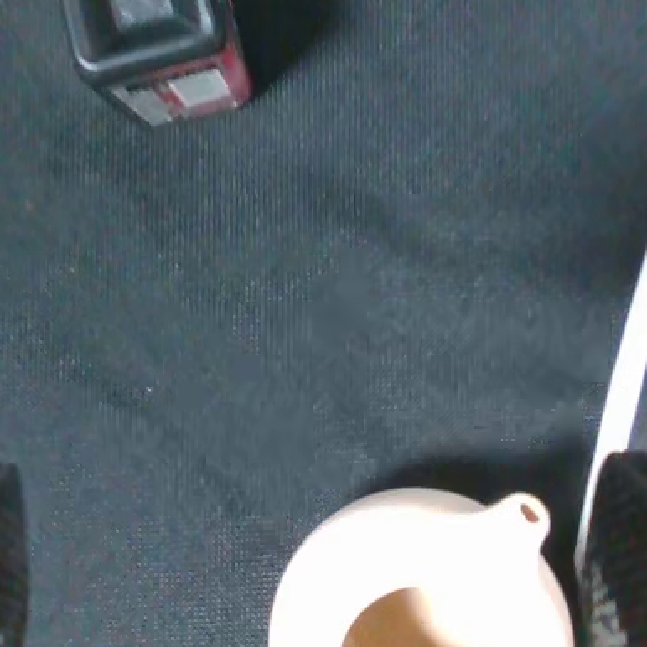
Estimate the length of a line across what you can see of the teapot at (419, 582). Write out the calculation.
Actual size ~ 7.8 cm
Edge pixels: (280, 582), (557, 582)
Apparent size = 557 - 280 = 277 px
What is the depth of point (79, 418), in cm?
34.3
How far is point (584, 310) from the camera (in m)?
0.329
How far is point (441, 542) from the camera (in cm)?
27.9
